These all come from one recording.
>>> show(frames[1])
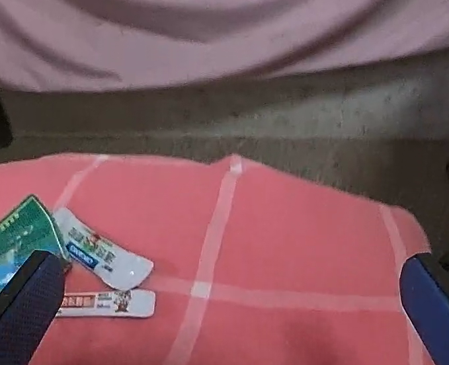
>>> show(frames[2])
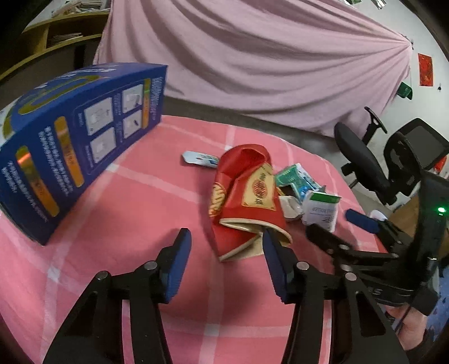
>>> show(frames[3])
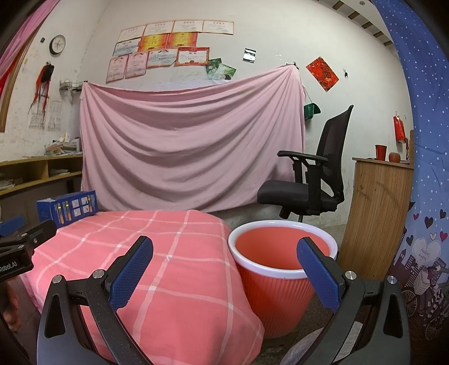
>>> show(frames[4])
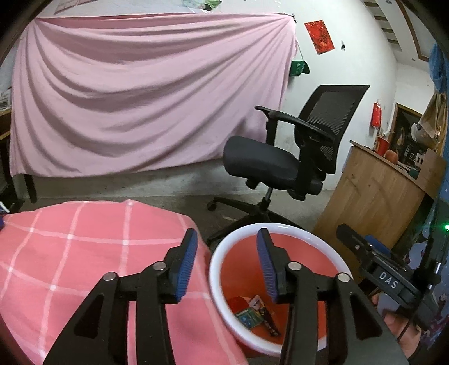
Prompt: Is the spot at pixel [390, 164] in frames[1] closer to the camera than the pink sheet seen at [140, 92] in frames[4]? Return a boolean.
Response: False

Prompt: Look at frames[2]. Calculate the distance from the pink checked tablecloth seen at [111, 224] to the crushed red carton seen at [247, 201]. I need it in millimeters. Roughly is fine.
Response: 100 millimeters.

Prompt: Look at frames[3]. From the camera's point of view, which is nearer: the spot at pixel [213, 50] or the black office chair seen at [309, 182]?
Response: The black office chair seen at [309, 182].

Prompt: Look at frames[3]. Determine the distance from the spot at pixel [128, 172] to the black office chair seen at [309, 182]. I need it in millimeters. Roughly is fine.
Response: 1147 millimeters.

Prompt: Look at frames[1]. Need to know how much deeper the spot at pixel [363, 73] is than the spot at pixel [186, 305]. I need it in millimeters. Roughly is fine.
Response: 765 millimeters.

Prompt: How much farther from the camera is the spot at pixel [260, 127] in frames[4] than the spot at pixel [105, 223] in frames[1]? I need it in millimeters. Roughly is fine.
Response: 823 millimeters.

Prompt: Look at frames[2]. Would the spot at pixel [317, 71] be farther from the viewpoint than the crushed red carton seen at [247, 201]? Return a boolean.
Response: True

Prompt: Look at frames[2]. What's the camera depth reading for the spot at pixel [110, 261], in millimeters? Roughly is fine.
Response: 83 millimeters.

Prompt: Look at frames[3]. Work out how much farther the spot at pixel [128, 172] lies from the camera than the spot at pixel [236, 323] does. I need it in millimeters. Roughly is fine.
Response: 952 millimeters.

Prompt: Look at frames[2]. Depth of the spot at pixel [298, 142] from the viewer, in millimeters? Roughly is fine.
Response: 1114 millimeters.

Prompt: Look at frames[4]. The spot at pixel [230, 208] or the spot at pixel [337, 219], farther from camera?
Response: The spot at pixel [230, 208].

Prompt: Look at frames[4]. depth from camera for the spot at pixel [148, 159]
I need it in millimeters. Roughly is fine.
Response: 885 millimeters.

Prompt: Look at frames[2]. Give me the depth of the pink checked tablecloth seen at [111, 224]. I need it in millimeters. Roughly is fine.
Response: 98 millimeters.

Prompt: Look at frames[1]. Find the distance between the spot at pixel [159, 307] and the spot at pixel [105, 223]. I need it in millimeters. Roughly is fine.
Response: 71 millimeters.

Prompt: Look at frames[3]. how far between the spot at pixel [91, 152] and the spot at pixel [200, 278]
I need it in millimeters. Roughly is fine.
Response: 1321 millimeters.

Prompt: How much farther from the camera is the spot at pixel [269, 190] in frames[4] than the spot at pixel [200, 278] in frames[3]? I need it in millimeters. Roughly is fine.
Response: 635 millimeters.

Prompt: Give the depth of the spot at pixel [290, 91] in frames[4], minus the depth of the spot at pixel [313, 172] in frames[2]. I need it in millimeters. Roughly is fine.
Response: 763 millimeters.

